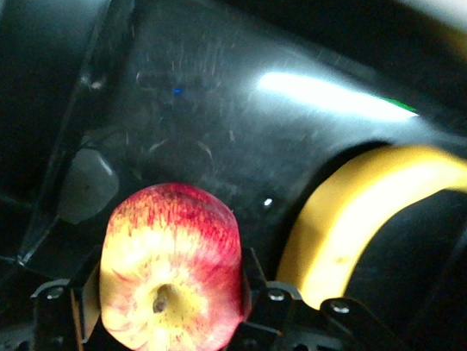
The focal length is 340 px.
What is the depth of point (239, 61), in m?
0.217
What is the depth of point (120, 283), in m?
0.127
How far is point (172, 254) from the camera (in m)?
0.129
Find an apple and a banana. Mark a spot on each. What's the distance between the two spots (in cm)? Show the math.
Apple: pixel (171, 264), depth ≈ 12.8 cm
Banana: pixel (385, 178), depth ≈ 19.8 cm
Offset across the image ≈ 12.6 cm
Depth offset = 19.8 − 12.8 = 7.0 cm
Total distance = √(offset across the image² + depth offset²) = √(12.6² + 7.0²) = 14.4 cm
